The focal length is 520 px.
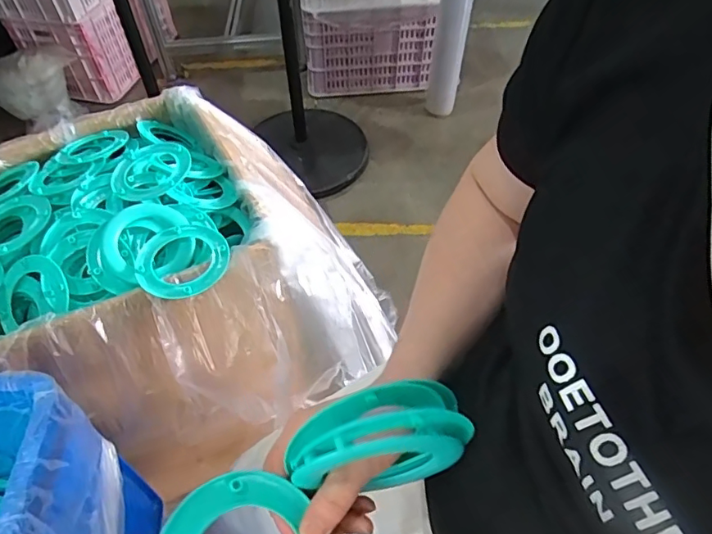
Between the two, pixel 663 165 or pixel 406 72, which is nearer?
pixel 663 165

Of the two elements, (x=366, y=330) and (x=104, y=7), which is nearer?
(x=366, y=330)

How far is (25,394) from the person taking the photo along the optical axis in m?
0.438

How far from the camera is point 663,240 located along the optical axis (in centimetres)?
22.0

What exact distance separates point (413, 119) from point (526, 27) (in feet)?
3.043

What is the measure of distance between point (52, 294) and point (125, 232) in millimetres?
108

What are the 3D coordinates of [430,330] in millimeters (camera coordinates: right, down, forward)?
(55, 48, 400)

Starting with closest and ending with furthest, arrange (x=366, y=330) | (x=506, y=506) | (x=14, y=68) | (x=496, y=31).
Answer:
(x=506, y=506) < (x=366, y=330) < (x=14, y=68) < (x=496, y=31)

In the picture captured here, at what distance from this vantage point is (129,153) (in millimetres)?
702

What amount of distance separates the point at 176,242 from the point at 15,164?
34.6 cm

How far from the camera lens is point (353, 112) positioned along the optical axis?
1843mm

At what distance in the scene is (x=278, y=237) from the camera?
24.06 inches

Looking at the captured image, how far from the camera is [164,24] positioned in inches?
85.35

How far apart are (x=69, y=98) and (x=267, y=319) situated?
1.664 metres

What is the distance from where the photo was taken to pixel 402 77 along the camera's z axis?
1875 mm

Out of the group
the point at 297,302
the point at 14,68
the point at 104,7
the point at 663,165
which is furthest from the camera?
the point at 104,7

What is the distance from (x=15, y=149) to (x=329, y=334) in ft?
1.815

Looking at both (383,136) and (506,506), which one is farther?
(383,136)

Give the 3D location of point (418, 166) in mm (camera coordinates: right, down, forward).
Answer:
(195, -321, 1688)

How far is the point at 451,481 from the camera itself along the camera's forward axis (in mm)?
345

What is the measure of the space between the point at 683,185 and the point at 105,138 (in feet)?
2.506

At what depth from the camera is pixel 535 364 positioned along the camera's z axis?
258 mm

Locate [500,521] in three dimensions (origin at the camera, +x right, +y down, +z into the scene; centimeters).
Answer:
(8.5, 15.2, 32.0)
